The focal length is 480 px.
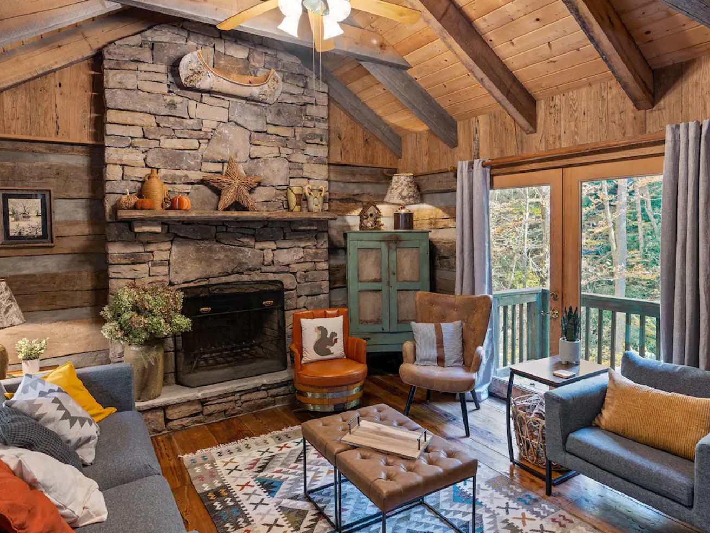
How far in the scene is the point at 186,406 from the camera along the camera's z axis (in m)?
3.74

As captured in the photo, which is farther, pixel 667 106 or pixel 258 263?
pixel 258 263

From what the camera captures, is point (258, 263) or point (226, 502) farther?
point (258, 263)

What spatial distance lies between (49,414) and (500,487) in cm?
243

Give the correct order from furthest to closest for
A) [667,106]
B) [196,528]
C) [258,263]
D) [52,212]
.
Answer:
1. [258,263]
2. [52,212]
3. [667,106]
4. [196,528]

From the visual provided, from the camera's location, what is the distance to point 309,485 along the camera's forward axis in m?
2.87

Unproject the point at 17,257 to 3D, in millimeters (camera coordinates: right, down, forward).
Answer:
(-2484, -64, 3552)

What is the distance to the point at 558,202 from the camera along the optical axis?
3796 mm

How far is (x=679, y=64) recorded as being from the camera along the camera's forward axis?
9.85 feet

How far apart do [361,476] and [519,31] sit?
2996mm

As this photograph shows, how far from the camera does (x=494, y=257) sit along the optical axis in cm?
439

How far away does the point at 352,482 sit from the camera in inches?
87.7

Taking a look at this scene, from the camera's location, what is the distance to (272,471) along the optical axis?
304cm

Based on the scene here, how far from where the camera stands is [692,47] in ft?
9.39

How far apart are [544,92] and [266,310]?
9.60 ft

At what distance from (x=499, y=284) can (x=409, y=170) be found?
5.29ft

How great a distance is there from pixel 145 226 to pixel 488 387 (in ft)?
10.5

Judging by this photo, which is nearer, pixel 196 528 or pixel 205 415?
pixel 196 528

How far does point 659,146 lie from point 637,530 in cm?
226

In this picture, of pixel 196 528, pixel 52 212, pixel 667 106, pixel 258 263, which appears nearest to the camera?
pixel 196 528

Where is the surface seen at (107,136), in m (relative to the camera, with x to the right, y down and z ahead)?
(-1.84, -0.97, 3.59)

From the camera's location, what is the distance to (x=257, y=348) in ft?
14.2

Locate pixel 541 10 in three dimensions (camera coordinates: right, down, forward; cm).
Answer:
(118, -163, 308)
